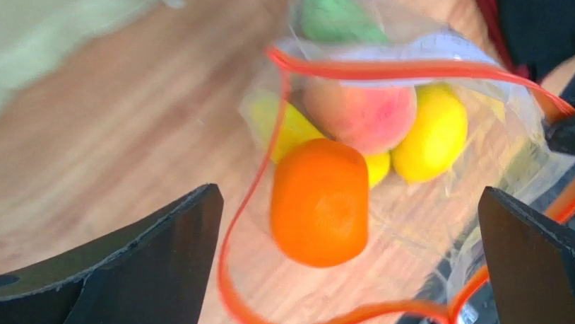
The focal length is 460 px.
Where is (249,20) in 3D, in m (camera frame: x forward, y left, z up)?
(0.366, 0.029, 0.112)

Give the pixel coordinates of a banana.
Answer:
(297,130)

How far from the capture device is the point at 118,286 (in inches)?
3.58

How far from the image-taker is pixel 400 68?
15.5cm

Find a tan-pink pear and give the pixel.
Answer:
(362, 114)

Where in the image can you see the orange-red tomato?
(319, 199)

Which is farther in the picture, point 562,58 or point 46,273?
point 562,58

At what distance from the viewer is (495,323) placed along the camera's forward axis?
45.6cm

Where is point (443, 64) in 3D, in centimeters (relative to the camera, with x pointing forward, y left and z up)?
(15.3, -5.4, 3.4)

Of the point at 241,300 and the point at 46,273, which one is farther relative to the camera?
the point at 241,300

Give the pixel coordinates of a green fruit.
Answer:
[335, 14]

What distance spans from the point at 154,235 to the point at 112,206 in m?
0.25

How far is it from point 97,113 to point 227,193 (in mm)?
107

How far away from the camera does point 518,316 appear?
109mm

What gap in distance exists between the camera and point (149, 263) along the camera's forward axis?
103mm

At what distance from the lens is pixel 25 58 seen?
26.5 cm

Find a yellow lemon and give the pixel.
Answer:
(432, 133)

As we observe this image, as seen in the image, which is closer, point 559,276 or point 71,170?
point 559,276

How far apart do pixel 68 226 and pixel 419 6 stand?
34.3 cm

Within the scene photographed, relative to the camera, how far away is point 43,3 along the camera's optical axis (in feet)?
0.82

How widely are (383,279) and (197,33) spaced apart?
0.863 feet

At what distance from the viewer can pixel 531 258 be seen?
10.1 centimetres
